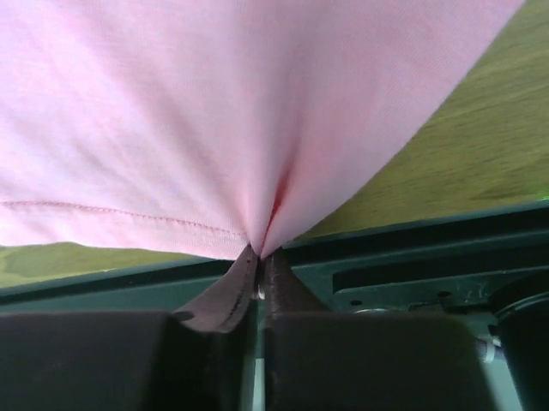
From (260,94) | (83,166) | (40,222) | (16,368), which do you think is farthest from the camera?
(40,222)

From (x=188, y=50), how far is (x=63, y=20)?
0.108 ft

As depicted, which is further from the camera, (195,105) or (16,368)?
(195,105)

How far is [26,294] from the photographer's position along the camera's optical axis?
0.681ft

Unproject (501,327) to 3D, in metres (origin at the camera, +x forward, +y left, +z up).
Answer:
(0.149, -0.100, -0.053)

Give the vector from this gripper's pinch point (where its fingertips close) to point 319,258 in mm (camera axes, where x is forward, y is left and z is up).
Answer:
(0, -24, -3)

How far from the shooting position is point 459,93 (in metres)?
0.087

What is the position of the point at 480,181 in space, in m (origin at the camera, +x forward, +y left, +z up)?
(0.107, -0.065, 0.008)

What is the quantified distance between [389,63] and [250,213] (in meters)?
0.070

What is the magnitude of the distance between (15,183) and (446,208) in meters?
0.166

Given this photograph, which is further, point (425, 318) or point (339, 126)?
point (339, 126)

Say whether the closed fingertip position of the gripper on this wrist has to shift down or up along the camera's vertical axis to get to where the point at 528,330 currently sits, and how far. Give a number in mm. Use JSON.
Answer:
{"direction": "down", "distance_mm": 30}

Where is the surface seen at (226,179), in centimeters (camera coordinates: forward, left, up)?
(12.1, 1.8, 1.0)

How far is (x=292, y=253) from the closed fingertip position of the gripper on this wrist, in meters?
0.013

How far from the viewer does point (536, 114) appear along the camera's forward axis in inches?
3.43

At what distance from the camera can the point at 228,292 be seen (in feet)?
0.298

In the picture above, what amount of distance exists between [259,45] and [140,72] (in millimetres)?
36

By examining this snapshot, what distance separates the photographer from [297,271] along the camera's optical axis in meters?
0.156

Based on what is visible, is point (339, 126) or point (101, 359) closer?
point (101, 359)

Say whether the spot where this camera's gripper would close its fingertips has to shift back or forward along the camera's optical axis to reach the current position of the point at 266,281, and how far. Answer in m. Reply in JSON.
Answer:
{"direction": "back", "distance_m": 0.047}

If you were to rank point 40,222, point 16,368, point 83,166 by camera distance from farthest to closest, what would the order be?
point 40,222
point 83,166
point 16,368

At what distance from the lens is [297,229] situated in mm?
131

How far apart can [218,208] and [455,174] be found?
8.4 cm

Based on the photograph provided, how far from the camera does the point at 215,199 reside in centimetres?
12.9

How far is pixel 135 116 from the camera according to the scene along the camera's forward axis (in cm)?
10.6

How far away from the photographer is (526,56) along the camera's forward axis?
7.7cm
